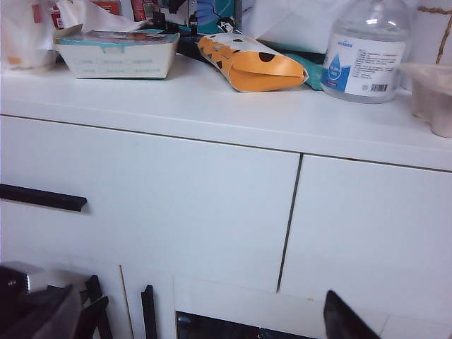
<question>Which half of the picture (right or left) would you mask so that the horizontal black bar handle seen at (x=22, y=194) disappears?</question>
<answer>Left.</answer>
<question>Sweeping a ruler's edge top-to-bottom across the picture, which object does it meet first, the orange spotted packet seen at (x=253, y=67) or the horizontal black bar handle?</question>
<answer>The orange spotted packet.</answer>
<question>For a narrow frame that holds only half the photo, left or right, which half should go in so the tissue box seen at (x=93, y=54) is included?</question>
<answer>Left.</answer>
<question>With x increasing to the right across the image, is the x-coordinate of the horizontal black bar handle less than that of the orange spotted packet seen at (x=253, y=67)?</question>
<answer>Yes.</answer>
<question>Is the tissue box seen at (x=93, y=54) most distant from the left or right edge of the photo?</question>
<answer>Right.</answer>
